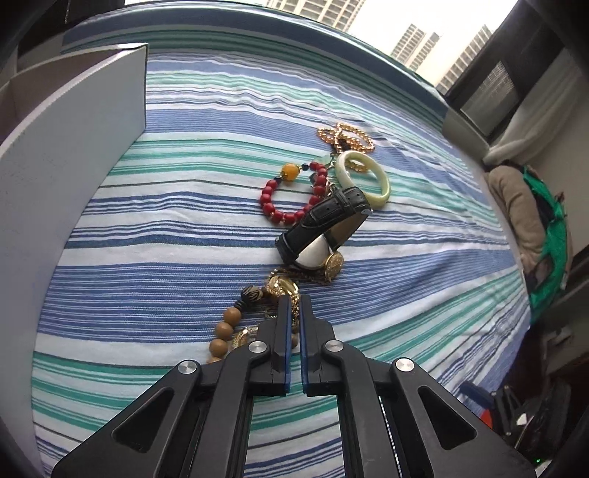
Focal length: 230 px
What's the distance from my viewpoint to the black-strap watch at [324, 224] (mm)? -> 135 mm
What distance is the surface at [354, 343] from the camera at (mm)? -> 156 mm
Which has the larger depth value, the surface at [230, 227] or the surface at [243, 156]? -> the surface at [243, 156]
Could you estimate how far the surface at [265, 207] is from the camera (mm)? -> 181 mm
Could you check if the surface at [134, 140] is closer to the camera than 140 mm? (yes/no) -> no
